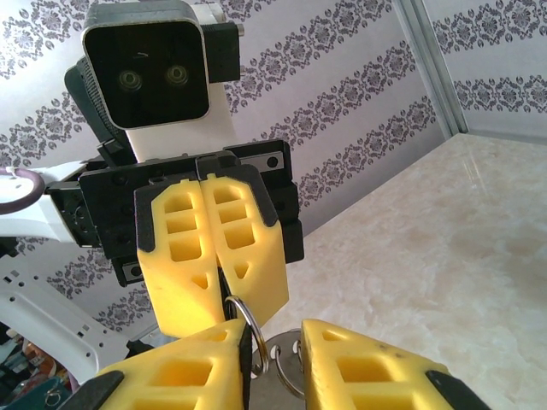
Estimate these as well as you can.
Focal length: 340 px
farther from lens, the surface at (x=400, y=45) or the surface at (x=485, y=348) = the surface at (x=400, y=45)
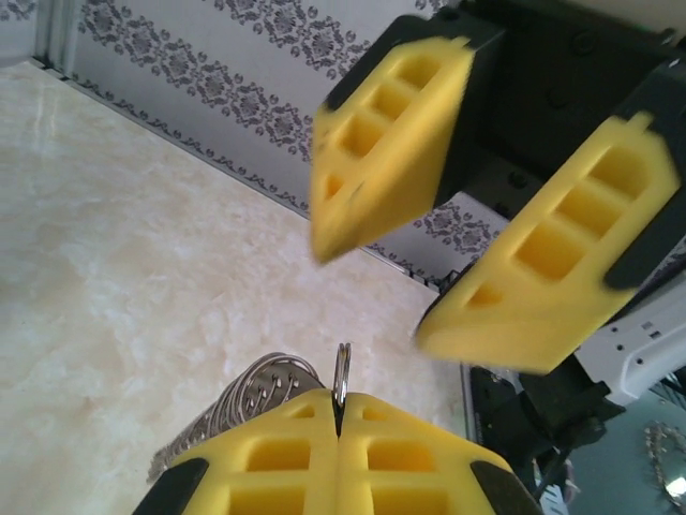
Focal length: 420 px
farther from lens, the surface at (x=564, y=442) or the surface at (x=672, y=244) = the surface at (x=564, y=442)
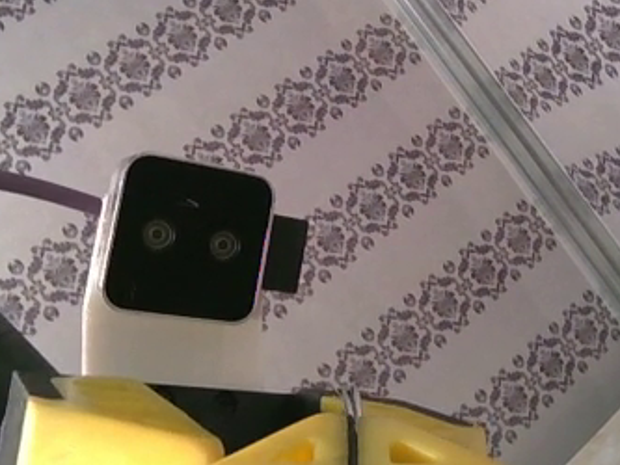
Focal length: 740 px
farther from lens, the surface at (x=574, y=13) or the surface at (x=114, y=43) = the surface at (x=114, y=43)
